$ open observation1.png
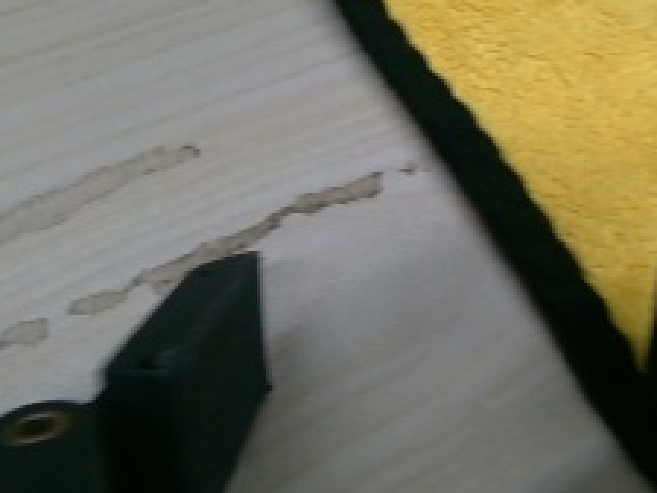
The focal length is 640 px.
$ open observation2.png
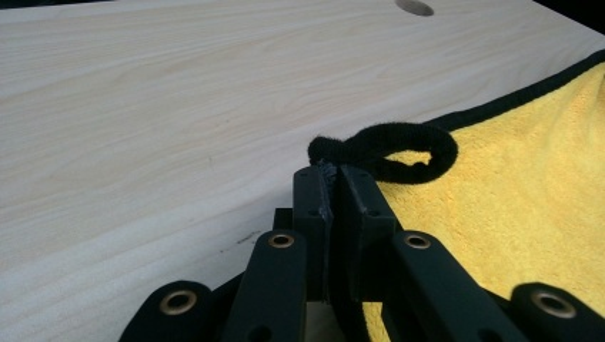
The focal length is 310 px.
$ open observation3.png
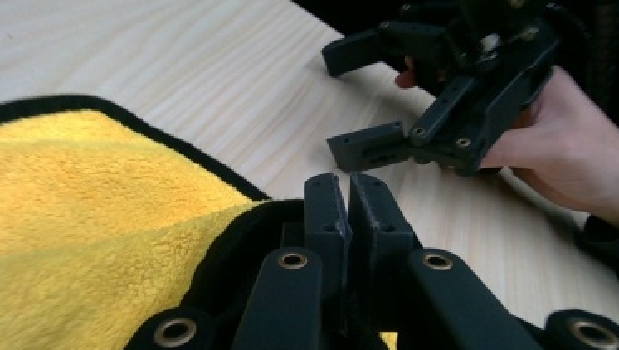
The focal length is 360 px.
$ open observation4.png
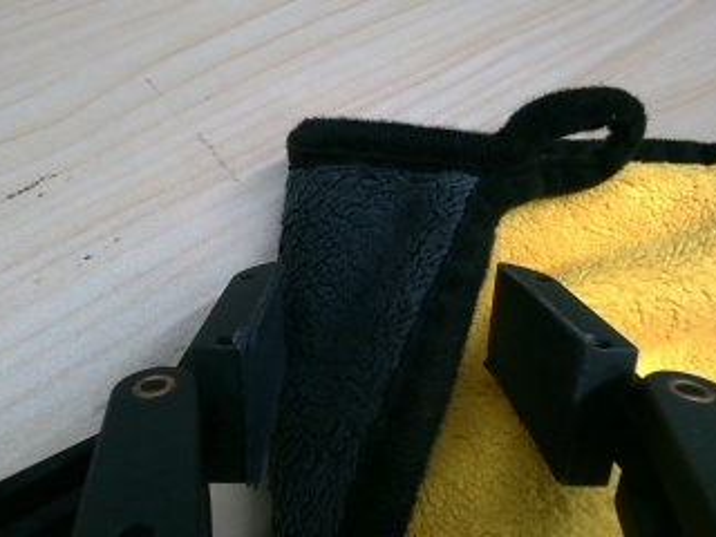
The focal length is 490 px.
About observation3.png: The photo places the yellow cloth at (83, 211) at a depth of 130 mm.
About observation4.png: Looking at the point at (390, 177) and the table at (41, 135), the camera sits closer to the point at (390, 177).
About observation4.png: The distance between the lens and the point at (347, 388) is 82 mm.
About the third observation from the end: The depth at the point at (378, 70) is 272 mm.
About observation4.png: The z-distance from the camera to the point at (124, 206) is 123 mm.
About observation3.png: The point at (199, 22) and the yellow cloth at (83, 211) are 166 mm apart.
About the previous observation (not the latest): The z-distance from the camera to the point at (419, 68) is 253 mm.
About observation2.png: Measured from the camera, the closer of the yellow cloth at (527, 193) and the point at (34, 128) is the point at (34, 128).
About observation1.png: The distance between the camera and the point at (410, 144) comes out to 130 mm.
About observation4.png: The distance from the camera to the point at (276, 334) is 85 mm.
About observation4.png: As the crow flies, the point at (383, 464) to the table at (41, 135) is 124 mm.
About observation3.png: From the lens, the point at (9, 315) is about 79 mm away.
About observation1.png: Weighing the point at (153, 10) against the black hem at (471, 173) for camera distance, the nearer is the black hem at (471, 173).
